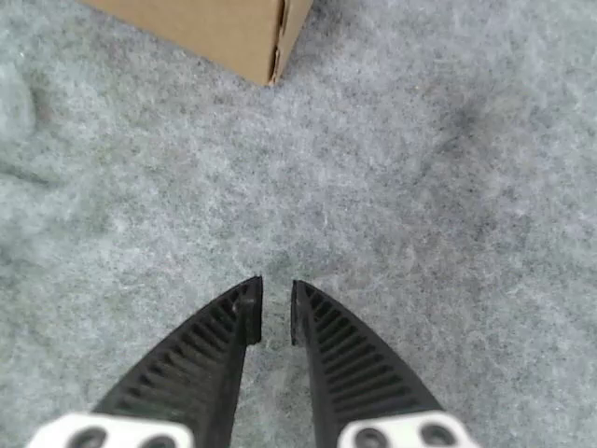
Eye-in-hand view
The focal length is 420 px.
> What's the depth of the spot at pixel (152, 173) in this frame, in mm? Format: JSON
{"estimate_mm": 155}
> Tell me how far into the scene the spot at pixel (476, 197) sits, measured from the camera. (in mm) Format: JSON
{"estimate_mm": 168}
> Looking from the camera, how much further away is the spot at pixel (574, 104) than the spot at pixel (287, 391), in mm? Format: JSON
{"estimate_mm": 23}
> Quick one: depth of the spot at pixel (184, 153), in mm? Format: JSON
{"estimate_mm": 157}
